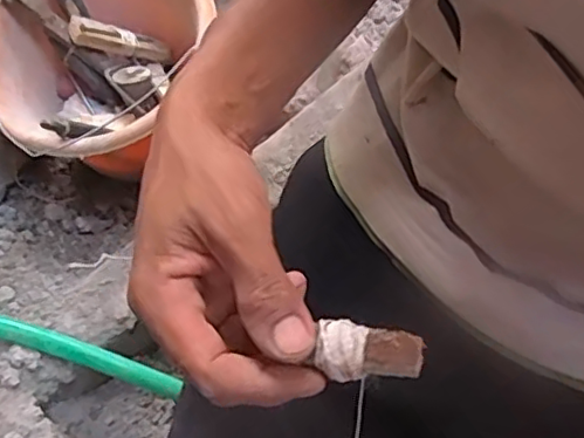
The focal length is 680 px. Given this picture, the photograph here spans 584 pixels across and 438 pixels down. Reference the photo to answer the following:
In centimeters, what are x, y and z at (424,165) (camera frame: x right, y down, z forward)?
(8.3, -3.3, 43.2)

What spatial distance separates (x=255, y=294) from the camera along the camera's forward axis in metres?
0.275

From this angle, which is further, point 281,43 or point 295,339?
point 281,43

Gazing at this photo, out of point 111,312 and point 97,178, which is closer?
point 111,312

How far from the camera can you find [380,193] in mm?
437

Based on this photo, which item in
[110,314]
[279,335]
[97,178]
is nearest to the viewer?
[279,335]

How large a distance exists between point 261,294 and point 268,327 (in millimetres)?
13

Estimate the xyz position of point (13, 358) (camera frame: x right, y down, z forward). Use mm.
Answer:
(-249, 125, 606)

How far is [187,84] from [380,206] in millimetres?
160

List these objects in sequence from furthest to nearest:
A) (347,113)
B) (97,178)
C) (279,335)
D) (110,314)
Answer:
1. (97,178)
2. (110,314)
3. (347,113)
4. (279,335)

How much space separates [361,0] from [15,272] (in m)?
0.458

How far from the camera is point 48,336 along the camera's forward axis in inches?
23.87

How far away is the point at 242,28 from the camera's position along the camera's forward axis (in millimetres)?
355

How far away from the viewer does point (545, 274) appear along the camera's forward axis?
401 mm

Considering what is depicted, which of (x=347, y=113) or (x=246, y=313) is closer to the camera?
(x=246, y=313)

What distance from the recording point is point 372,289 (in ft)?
1.723

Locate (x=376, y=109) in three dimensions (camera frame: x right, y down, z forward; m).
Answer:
(0.059, -0.077, 0.482)

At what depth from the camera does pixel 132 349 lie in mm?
714

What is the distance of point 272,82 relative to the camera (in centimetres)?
36.7

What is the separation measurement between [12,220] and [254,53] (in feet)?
1.594

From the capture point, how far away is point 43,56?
77.4 cm

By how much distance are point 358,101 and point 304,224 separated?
10.0cm

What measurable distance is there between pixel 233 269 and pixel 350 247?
253mm
